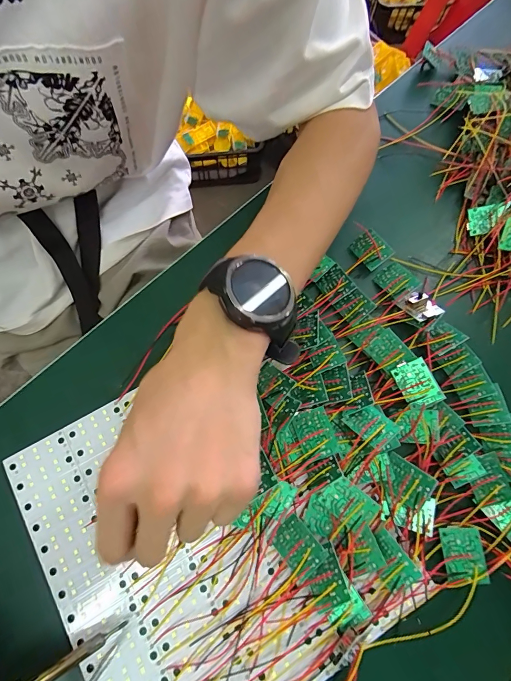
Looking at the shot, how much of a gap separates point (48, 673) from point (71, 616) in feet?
0.114

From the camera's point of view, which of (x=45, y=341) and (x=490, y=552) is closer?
(x=490, y=552)

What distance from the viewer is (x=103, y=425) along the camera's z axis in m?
0.280

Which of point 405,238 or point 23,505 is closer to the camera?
point 23,505

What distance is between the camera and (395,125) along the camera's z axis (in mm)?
394

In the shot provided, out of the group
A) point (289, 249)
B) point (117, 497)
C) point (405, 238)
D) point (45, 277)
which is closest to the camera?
point (117, 497)

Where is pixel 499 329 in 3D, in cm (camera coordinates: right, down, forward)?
(21.9, -1.0, 32.1)

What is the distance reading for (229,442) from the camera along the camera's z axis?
19.0 centimetres

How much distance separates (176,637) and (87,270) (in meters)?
0.371

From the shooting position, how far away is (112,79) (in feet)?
0.862

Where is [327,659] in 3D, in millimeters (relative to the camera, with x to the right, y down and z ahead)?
(48, 214, 240)

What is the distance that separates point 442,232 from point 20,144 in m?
0.384

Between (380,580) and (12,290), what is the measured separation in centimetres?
46.9

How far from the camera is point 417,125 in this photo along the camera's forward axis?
1.285 ft

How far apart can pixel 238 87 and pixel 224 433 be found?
25.7cm

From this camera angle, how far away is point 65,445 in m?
0.275

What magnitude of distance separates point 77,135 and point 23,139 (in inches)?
1.75

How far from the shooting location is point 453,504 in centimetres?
27.6

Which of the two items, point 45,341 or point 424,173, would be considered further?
point 45,341

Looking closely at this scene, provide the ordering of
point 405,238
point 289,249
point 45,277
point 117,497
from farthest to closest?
point 45,277 > point 405,238 > point 289,249 > point 117,497

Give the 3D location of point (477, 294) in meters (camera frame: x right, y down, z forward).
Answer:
(0.205, -0.043, 0.332)

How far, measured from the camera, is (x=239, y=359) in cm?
21.3

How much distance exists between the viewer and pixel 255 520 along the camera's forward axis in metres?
0.251
